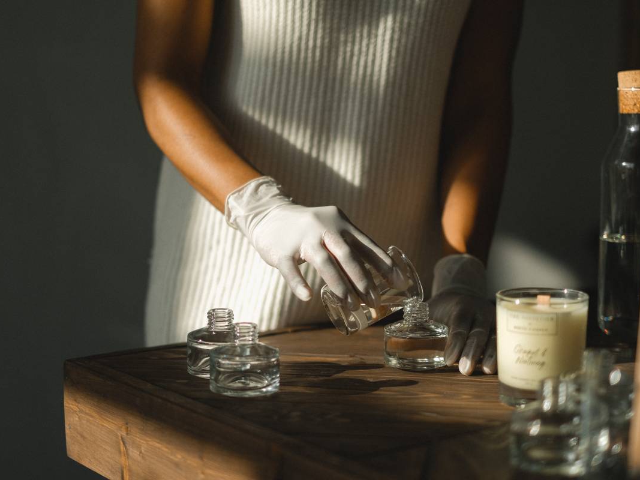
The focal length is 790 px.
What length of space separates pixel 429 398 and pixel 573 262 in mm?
2629

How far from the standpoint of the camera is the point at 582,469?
2.14ft

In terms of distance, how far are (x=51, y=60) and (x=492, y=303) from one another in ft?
4.48

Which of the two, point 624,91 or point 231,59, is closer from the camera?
point 624,91

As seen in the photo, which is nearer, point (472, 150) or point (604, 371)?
point (604, 371)

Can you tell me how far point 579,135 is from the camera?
3.25m

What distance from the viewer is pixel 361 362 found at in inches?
41.2

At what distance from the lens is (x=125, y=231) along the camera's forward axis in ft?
7.16

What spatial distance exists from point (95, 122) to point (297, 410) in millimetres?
1495

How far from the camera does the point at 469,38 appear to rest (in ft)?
5.42

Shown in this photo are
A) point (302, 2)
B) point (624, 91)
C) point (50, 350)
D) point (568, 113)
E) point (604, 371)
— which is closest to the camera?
point (604, 371)

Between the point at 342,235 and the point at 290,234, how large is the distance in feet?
0.25

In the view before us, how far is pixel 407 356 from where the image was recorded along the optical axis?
1.00 meters

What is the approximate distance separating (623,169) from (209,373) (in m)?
0.65

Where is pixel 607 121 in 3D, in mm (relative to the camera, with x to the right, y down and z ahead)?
(1182, -487, 3248)

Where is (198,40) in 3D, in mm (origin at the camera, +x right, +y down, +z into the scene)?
(-221, -362, 1437)

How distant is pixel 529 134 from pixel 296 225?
237 cm

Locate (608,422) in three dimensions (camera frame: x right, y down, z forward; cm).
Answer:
(25, 16, 68)

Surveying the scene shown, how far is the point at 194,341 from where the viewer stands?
3.21 feet

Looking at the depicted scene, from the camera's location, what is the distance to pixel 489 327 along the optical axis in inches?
42.8

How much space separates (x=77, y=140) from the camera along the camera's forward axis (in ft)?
6.85

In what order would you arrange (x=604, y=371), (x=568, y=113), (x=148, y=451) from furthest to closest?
(x=568, y=113), (x=148, y=451), (x=604, y=371)

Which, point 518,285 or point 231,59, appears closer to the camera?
point 231,59
